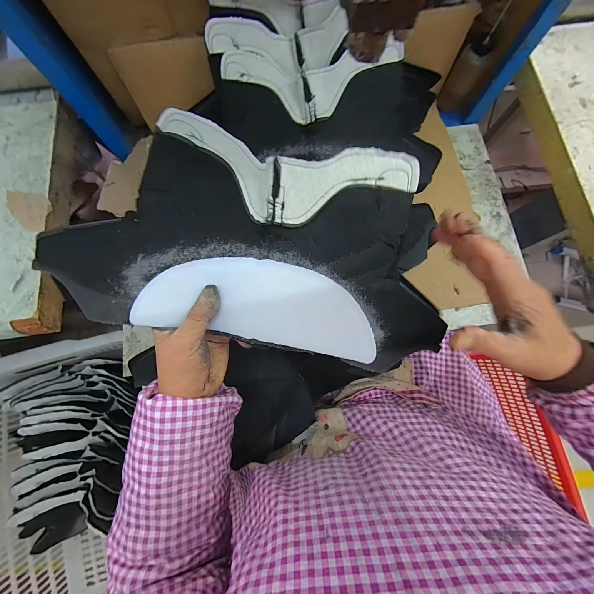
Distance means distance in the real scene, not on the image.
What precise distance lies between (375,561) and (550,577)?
0.095 m

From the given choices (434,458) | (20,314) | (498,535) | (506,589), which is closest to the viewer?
(506,589)

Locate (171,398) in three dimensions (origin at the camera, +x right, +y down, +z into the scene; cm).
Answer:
(-11.3, 9.2, 23.4)

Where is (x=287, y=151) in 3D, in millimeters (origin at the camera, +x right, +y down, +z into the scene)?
(-14, -215, 383)

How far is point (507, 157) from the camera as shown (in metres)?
1.264

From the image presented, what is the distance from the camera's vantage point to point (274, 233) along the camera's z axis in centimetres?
24.2

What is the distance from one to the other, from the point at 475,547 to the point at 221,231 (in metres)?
0.296

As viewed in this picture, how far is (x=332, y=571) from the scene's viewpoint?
159 mm

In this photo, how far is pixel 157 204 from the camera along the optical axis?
23.7 centimetres

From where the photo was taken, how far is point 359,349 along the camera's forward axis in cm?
18.8

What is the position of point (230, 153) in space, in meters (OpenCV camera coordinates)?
(-0.064, -0.139, 0.251)

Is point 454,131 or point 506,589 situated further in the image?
point 454,131

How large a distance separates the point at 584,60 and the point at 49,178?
885mm

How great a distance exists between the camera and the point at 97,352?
528mm

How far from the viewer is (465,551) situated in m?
0.161

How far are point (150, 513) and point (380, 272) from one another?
302mm

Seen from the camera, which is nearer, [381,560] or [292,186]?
[381,560]

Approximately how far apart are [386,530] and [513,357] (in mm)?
159

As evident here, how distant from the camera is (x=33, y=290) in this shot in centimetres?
35.8

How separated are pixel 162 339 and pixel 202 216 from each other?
0.117 metres

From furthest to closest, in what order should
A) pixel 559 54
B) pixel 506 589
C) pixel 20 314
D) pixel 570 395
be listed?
pixel 559 54 > pixel 20 314 > pixel 570 395 > pixel 506 589

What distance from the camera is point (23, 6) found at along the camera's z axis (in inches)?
10.90
